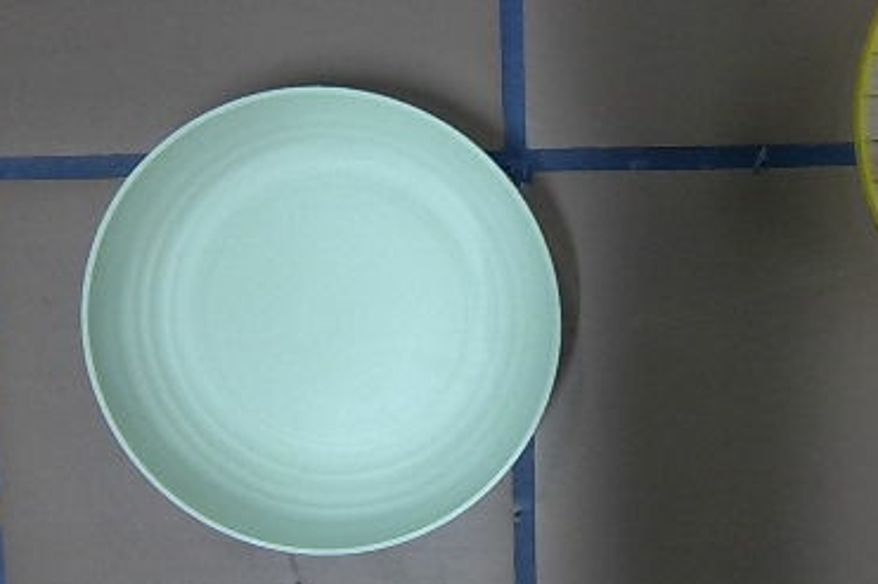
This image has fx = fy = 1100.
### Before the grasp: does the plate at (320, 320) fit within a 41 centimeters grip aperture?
yes

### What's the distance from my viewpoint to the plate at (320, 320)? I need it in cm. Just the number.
48.9

